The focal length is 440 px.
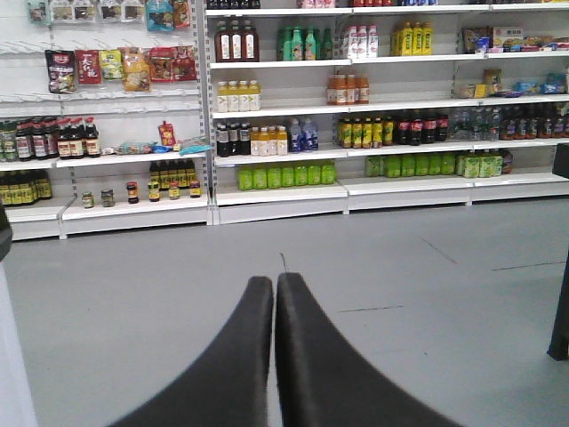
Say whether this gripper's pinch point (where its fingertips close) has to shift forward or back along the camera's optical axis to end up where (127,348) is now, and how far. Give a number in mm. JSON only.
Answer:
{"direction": "forward", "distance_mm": 1525}

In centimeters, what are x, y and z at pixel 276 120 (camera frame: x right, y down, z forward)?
(1.7, -51.3, 304.0)

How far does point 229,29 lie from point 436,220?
5.764 ft

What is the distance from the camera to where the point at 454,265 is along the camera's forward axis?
7.261 ft

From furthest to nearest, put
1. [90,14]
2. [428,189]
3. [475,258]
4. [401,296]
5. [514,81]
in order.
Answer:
[514,81], [428,189], [90,14], [475,258], [401,296]

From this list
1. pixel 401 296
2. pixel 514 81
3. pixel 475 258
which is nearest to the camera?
pixel 401 296

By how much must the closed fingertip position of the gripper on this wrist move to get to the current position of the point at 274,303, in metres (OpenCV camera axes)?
(0.000, -0.003, -0.010)

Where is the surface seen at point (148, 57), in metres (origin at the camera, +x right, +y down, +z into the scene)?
(-0.800, -0.881, 2.837)

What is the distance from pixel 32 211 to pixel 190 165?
3.320 feet

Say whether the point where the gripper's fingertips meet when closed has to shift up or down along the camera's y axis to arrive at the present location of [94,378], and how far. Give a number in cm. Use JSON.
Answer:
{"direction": "down", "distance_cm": 58.7}

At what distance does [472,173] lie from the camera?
3.121 meters

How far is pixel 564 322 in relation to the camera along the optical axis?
1.484 m

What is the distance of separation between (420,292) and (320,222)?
0.967 meters

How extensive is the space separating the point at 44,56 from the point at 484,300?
281.9 cm

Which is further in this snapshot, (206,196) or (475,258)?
(206,196)

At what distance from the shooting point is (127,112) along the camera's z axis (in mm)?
2940

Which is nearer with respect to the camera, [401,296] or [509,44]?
[401,296]

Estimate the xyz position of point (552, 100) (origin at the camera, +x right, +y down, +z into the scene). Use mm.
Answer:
(1911, -648, 3036)

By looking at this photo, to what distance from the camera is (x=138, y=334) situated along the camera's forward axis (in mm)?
1721

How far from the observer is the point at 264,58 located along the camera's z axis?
296.5 centimetres

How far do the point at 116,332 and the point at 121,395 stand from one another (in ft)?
1.238

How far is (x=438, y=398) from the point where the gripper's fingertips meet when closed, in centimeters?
146.0

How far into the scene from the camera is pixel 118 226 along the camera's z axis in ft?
9.017

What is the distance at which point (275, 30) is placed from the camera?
2.913 meters

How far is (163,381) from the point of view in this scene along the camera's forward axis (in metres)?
1.463

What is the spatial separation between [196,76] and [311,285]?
163.5 cm

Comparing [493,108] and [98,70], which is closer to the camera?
[98,70]
